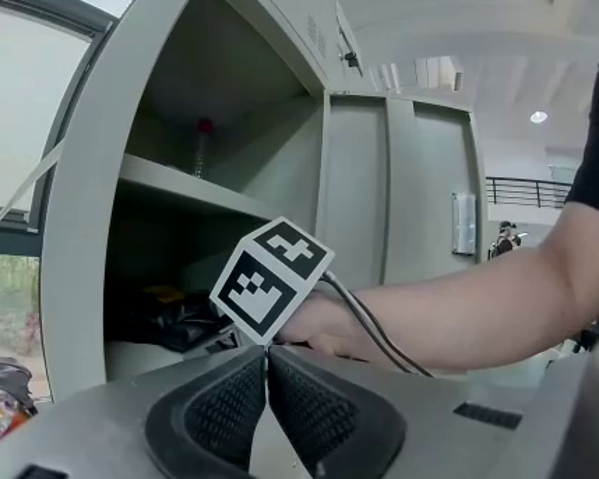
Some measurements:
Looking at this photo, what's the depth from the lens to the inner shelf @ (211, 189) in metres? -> The camera is 0.195 m from the inner shelf @ (211, 189).
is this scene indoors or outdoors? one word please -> indoors
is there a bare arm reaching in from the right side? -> yes, a bare arm comes in from the right.
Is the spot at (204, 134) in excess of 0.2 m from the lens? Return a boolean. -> True
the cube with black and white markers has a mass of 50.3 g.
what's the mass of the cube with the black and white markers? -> 50.3 g
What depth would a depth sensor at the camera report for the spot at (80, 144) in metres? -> 0.060 m, roughly.
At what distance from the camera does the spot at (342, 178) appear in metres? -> It's about 0.306 m away.
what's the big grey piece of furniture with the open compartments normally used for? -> storing things
